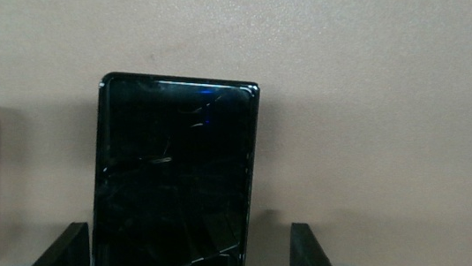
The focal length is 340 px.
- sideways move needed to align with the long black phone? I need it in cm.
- 0.6 centimeters left.
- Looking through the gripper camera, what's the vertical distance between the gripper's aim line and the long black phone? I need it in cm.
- 2.7 centimeters up.
